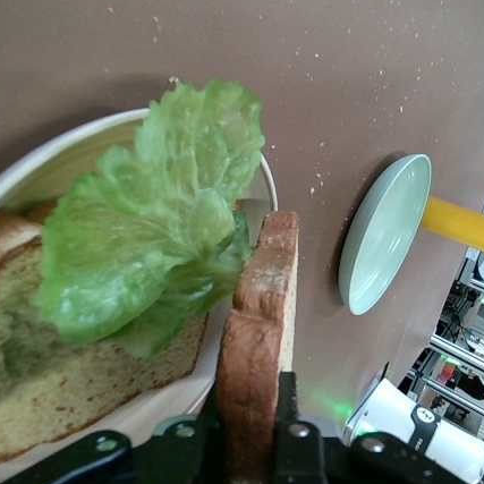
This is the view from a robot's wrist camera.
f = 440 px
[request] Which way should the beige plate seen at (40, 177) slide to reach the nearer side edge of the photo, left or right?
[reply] left
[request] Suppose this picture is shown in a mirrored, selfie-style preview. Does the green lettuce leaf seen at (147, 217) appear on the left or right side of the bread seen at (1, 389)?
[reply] left
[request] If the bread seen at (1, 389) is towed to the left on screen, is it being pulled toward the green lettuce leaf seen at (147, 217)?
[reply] no
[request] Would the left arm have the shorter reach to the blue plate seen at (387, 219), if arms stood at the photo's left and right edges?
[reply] no
